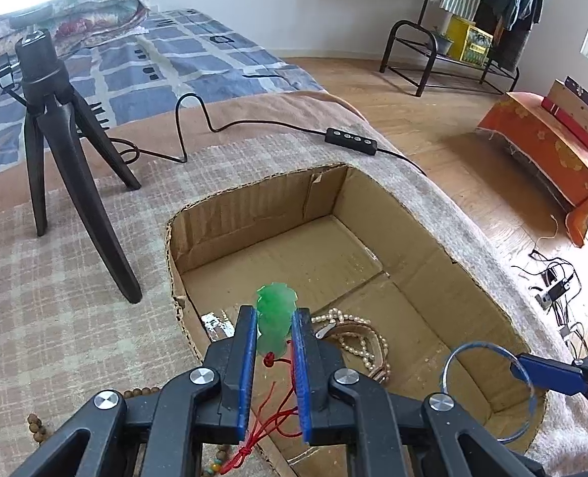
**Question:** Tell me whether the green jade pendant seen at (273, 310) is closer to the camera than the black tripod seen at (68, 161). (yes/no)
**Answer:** Yes.

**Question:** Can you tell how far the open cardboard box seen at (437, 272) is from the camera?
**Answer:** 0.22 m.

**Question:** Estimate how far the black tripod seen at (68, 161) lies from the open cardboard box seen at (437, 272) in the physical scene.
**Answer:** 0.27 m.

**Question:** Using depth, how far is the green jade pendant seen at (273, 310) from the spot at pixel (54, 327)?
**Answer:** 0.19 m.

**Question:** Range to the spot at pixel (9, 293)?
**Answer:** 0.18 m.

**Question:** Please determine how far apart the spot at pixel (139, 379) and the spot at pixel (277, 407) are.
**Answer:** 0.10 m.

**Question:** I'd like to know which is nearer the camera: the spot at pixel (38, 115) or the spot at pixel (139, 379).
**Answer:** The spot at pixel (38, 115).

